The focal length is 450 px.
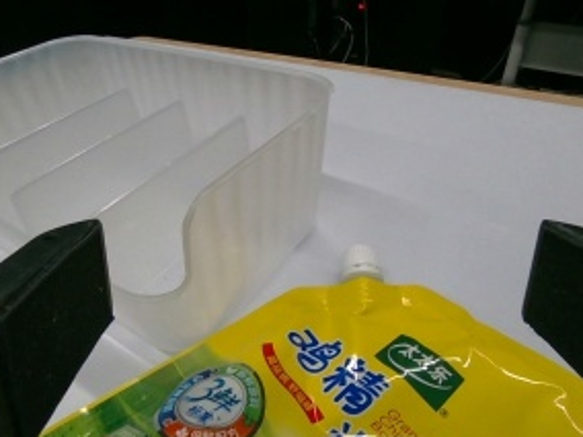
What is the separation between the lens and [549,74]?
1532 millimetres

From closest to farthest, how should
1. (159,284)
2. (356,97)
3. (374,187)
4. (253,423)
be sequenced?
(253,423), (159,284), (374,187), (356,97)

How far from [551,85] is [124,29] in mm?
1466

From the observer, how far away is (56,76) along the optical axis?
11.93 inches

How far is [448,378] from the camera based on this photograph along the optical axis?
0.177 meters

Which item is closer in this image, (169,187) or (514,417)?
(514,417)

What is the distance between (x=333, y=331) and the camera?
0.195 metres

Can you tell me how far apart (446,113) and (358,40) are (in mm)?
1613

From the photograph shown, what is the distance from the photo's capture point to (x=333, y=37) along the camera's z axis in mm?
1828

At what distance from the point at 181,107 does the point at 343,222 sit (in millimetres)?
131

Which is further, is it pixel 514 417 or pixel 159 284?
pixel 159 284

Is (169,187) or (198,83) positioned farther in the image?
(198,83)

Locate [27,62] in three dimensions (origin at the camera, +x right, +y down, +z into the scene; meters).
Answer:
(-0.178, -0.105, 0.293)

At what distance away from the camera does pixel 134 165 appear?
284 millimetres

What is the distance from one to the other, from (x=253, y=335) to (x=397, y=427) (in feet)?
0.223

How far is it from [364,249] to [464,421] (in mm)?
103

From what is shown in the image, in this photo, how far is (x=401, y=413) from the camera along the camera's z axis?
0.540ft

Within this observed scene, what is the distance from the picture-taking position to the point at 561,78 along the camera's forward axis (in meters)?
1.530

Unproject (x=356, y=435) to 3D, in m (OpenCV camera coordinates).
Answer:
(0.023, 0.077, 0.158)

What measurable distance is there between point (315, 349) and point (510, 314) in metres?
0.106

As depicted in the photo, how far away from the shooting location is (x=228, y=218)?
183mm

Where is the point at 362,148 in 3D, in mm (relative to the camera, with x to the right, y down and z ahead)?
(56, -55, 355)

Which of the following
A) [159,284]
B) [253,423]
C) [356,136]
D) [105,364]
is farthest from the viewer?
[356,136]
